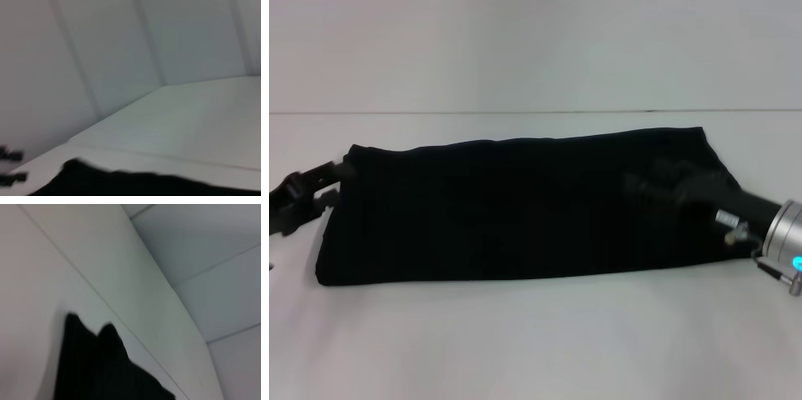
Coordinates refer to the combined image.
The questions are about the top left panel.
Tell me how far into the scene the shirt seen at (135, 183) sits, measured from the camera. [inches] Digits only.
17.7

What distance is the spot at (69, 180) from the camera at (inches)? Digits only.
20.4

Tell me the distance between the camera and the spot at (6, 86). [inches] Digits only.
30.0

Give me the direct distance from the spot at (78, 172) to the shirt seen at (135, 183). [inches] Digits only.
5.9

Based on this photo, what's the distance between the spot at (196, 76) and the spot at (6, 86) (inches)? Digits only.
28.5

